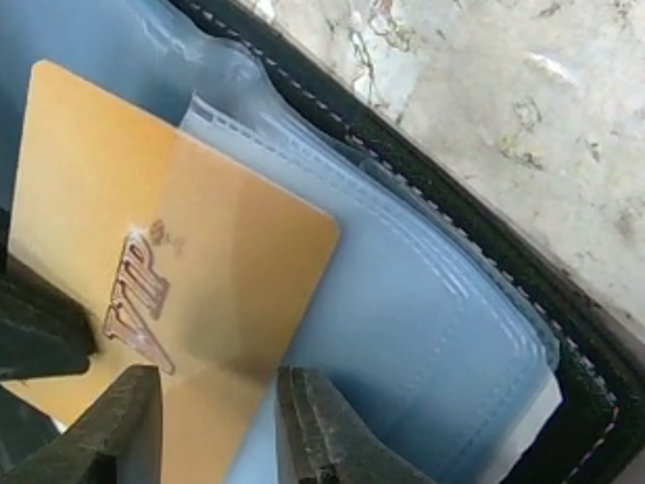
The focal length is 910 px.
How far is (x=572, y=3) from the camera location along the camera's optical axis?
10.6 cm

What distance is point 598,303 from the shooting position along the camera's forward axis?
0.114m

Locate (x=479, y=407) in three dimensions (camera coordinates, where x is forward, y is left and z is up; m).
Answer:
(0.122, -0.021, -0.022)

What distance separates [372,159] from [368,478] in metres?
0.049

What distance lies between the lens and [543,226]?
0.382ft

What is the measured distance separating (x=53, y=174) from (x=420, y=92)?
0.063m

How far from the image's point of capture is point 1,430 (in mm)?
272

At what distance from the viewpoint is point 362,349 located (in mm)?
135

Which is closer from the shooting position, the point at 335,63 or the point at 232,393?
the point at 335,63

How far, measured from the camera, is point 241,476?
0.166 meters

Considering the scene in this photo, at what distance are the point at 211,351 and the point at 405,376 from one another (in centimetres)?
3.8

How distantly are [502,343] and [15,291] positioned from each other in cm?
8.7

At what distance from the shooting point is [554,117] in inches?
4.39

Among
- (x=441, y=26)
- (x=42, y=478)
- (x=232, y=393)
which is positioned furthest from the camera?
(x=232, y=393)

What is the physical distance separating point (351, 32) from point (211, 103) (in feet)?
0.080

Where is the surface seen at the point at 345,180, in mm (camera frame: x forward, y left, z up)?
(128, -3, 9)

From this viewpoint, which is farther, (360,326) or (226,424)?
(226,424)

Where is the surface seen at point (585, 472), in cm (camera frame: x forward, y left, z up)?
(11.4, -3.2, -2.9)

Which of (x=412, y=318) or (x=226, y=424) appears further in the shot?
(x=226, y=424)

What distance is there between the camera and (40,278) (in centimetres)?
16.1

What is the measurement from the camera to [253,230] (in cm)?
13.8

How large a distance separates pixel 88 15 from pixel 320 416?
85mm

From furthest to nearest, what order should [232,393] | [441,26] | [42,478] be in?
1. [232,393]
2. [441,26]
3. [42,478]
